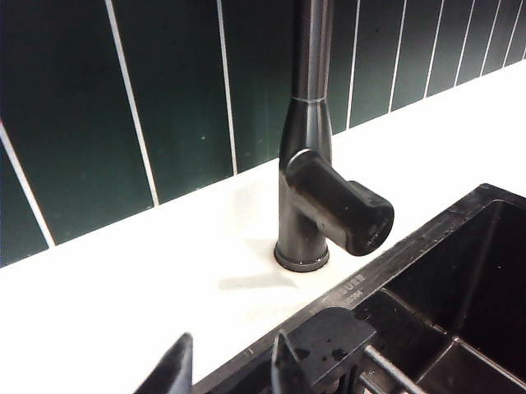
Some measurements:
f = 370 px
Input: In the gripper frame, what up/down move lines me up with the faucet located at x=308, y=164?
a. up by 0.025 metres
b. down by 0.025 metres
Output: b
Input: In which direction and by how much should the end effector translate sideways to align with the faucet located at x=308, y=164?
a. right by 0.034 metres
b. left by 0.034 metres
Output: a
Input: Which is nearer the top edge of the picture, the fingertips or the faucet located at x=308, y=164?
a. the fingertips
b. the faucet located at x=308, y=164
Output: b
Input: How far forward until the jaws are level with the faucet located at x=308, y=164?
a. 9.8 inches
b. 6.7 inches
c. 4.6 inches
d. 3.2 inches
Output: b
